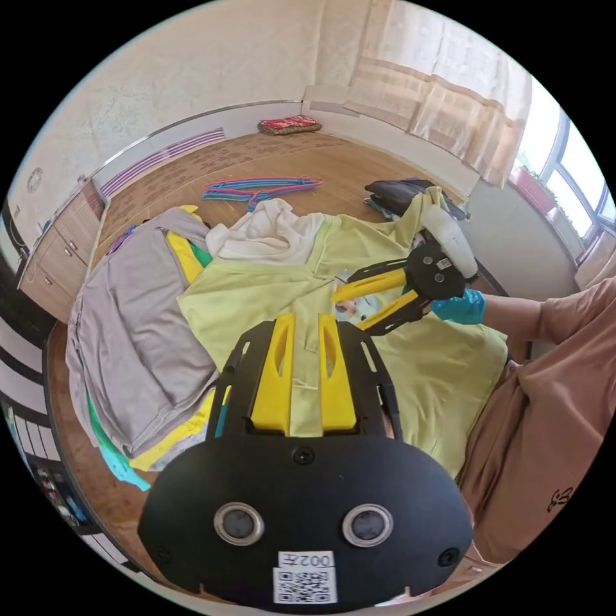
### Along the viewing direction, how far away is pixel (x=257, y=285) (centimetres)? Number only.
42.7

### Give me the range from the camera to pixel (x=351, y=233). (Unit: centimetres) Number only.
58.7

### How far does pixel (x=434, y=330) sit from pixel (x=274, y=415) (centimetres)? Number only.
48.8

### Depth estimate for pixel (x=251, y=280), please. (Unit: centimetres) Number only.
44.7

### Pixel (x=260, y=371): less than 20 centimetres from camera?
yes

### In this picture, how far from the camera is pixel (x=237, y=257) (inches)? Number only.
18.3

